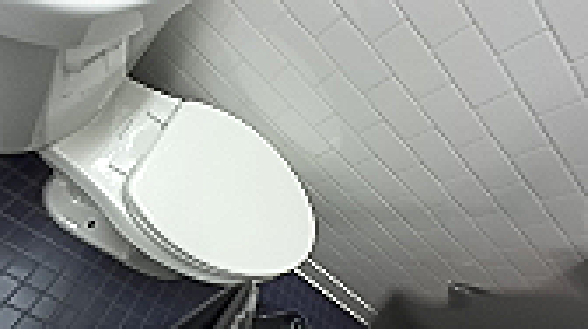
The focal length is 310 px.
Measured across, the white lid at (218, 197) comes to 16.3 inches.
